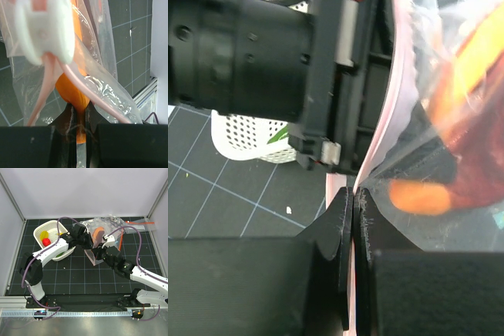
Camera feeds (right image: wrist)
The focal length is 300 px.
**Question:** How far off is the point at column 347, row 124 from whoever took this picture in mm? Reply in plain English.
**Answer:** From the viewpoint of this photo, the point at column 347, row 124 is 141 mm away.

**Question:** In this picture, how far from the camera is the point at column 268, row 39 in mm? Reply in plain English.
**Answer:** The distance from the camera to the point at column 268, row 39 is 128 mm.

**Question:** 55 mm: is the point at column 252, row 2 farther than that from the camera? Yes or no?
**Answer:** Yes

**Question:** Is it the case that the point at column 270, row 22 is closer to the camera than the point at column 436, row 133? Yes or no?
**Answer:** Yes

